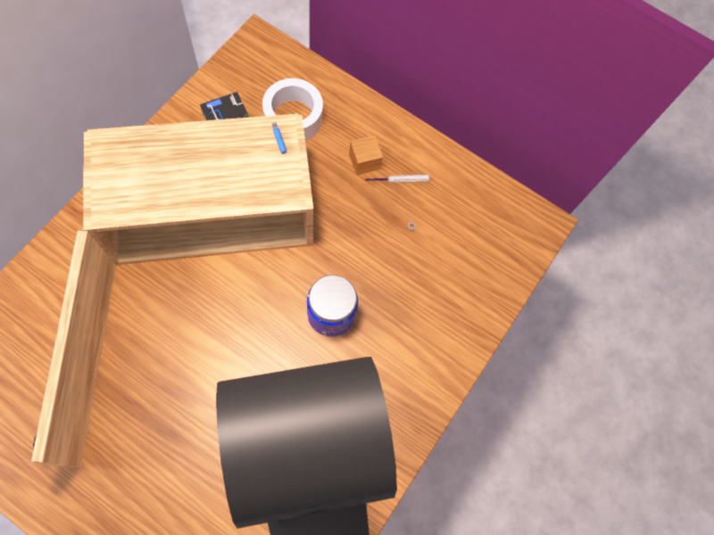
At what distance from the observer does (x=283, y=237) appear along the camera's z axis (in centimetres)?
110.2

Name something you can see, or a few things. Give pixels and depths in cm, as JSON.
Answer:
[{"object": "jar", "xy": [332, 305], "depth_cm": 97.8}, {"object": "plug", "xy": [278, 138], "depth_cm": 99.3}, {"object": "cube", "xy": [365, 155], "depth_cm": 112.7}]

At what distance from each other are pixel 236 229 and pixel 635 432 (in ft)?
3.997

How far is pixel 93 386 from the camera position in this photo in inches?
39.23

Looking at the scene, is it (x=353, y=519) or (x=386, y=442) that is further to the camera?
(x=353, y=519)

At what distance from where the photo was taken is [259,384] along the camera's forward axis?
0.414 metres

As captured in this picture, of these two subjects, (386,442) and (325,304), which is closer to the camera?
(386,442)

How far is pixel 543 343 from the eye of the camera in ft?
5.776

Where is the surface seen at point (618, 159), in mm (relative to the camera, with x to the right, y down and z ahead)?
(516, -214, 1271)

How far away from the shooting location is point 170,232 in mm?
1092

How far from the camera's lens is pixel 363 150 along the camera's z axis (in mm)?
1130

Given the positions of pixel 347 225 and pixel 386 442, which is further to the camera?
pixel 347 225

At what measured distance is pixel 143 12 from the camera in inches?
52.77

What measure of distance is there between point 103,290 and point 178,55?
754mm

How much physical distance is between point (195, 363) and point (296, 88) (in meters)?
0.519

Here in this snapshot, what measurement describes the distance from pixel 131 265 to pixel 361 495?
78.8 centimetres

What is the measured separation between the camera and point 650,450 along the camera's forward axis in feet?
5.520

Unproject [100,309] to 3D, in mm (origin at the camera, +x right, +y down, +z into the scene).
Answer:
(-401, 66, 1009)
